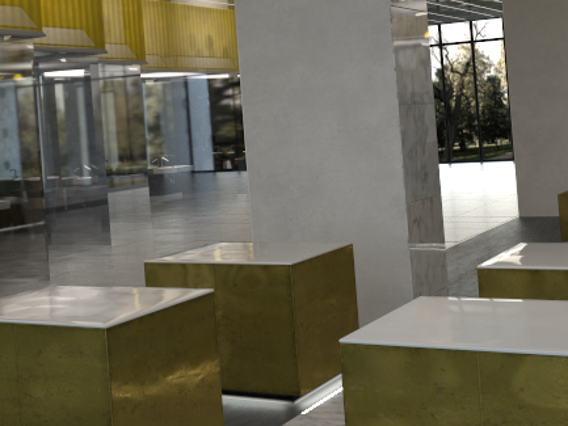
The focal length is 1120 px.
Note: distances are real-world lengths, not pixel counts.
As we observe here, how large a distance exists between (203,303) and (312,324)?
6.82 feet

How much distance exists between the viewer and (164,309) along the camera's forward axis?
290 inches

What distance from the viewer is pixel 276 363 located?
9.57 m

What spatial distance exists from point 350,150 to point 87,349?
6.14 m

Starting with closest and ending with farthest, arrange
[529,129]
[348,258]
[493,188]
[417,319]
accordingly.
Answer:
[417,319], [348,258], [529,129], [493,188]

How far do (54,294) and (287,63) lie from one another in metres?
5.31

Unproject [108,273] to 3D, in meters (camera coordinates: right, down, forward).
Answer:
(-2.73, 1.01, 18.32)

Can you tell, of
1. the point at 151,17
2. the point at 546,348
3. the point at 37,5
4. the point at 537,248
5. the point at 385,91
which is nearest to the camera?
the point at 546,348

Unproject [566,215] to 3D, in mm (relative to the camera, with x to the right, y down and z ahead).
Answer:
(4127, -13, 19984)

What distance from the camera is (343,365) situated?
619 cm

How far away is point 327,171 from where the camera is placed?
41.0ft

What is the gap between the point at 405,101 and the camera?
40.9 feet

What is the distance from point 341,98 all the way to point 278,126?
2.36 ft

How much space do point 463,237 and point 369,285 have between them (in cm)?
973

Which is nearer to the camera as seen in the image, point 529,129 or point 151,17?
point 529,129

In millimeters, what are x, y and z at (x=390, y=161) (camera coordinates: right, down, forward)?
(999, -528, 12284)

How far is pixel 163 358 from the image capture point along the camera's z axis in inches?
289

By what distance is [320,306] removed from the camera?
32.9 feet

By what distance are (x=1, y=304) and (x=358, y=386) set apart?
8.44ft

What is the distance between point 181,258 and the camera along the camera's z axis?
32.6 feet

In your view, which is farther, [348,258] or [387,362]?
[348,258]

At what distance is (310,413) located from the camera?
9388mm

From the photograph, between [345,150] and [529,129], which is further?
[529,129]
